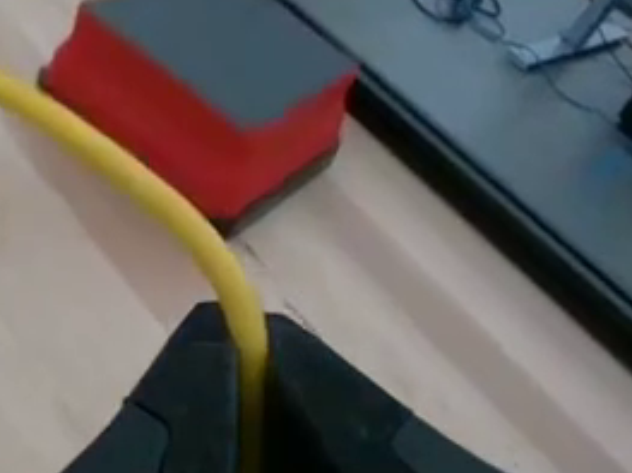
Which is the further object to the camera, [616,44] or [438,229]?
[616,44]

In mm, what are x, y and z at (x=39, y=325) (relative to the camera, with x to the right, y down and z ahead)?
(-95, 31, 258)

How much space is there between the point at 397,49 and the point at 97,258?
2.010 meters

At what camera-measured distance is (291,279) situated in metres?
0.327

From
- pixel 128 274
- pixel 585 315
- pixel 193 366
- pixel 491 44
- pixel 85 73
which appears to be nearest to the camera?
pixel 193 366

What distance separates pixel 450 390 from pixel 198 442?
0.265 meters

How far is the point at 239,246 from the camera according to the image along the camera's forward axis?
32.7cm

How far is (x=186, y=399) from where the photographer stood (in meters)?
0.075

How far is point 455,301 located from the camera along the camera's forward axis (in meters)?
0.361

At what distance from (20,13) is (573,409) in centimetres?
31.4

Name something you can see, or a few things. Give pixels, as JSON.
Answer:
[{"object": "yellow cord", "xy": [239, 313]}]

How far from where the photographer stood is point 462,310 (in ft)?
1.174

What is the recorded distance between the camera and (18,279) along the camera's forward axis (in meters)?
0.267

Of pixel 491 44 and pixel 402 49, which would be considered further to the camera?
pixel 491 44

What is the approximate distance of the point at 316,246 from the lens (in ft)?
1.140

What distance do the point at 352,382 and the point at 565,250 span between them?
1.080 ft

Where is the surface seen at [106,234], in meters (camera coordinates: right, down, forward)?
(-0.083, -0.001, 0.299)

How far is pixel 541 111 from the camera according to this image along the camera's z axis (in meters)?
2.286
